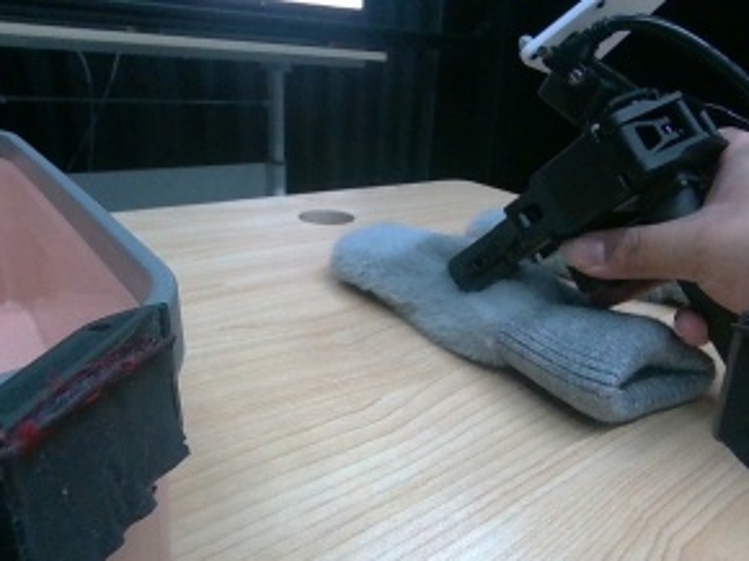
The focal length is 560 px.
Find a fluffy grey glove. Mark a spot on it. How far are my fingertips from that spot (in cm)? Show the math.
Where the fingertips would meet: pixel (443, 347), depth ~ 11.4 cm
Fluffy grey glove: pixel (605, 358), depth ~ 22.3 cm
Forward = object depth - fingertip depth = 22.3 - 11.4 = 10.9 cm
Right of the fingertips ~ 7.4 cm
Down from the fingertips ~ 1.1 cm
Distance = sqrt(forward**2 + right**2 + down**2) = sqrt(10.9**2 + 7.4**2 + 1.1**2) = 13.2 cm
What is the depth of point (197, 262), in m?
0.38
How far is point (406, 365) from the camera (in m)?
0.27
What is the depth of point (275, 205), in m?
0.53
